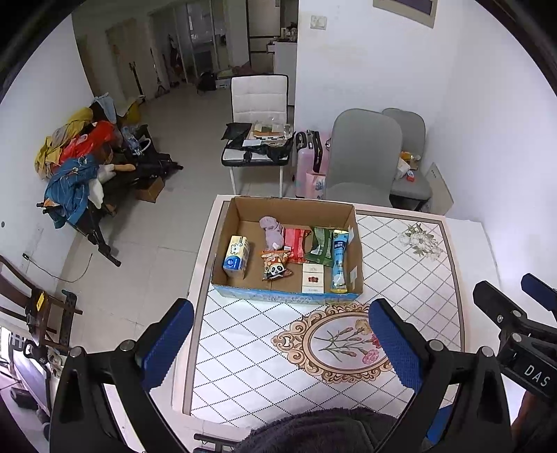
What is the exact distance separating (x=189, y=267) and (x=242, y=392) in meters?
1.072

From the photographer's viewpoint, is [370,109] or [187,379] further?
[370,109]

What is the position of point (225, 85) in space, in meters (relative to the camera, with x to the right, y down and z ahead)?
(-0.938, -2.606, 2.910)

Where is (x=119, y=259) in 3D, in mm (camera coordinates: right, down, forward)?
(-1273, 180, 1340)

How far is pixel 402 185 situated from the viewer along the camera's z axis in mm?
1142

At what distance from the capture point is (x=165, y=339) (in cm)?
7.6

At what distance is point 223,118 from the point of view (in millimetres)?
2352

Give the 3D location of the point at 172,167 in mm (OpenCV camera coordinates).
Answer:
(-995, -640, 1727)

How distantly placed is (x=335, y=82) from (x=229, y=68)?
317.3 cm

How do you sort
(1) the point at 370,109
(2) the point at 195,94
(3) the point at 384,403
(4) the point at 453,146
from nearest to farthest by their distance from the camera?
1. (3) the point at 384,403
2. (4) the point at 453,146
3. (1) the point at 370,109
4. (2) the point at 195,94

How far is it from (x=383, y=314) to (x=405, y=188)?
1311mm

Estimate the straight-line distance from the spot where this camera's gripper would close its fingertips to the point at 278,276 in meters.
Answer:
0.390

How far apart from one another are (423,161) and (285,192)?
3.604ft

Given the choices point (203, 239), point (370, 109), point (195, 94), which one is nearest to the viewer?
point (203, 239)

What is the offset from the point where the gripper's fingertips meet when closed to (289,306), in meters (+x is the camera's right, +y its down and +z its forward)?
(0.026, 0.139, 0.386)

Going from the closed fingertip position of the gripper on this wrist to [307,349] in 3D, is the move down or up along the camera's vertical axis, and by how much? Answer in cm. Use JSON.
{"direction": "down", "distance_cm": 23.5}

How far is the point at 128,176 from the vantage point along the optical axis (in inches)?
52.95

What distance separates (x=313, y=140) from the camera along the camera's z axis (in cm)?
123.2

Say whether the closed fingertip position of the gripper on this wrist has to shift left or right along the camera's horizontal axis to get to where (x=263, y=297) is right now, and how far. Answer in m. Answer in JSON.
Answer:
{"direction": "left", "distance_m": 0.036}

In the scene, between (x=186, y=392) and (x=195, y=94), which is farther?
(x=195, y=94)

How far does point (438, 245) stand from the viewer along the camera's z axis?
60.3cm

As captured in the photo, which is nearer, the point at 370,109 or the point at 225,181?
the point at 370,109

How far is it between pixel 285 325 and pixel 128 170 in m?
1.651

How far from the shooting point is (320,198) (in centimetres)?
133.1

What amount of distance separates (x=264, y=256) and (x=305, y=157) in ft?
2.865

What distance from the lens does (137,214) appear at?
5.131 ft

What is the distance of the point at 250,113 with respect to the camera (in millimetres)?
1332
